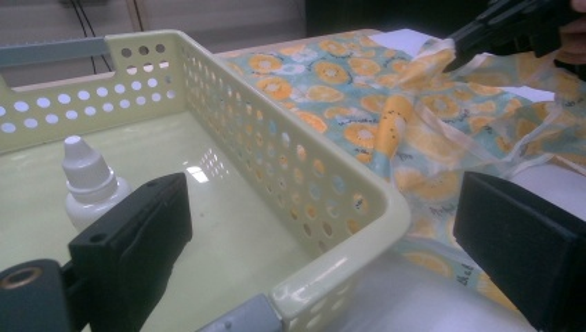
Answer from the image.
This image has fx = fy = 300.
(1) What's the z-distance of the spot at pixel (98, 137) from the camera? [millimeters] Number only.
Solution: 280
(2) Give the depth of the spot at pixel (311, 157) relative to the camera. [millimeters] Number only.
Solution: 155
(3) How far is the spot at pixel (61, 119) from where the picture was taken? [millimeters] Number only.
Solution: 269
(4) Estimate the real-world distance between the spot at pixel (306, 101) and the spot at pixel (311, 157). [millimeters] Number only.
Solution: 217
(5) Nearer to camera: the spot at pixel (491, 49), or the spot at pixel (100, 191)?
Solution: spot at pixel (100, 191)
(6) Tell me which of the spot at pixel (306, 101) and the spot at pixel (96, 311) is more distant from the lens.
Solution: spot at pixel (306, 101)
